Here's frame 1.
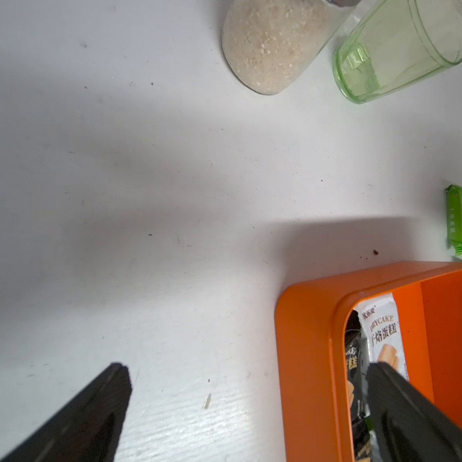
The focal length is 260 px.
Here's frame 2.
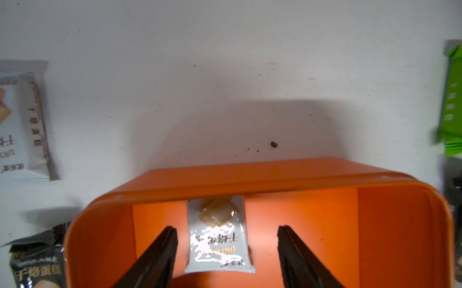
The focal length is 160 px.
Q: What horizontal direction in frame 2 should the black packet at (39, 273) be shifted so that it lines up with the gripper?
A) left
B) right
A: B
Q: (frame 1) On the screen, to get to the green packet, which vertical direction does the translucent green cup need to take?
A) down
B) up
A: A
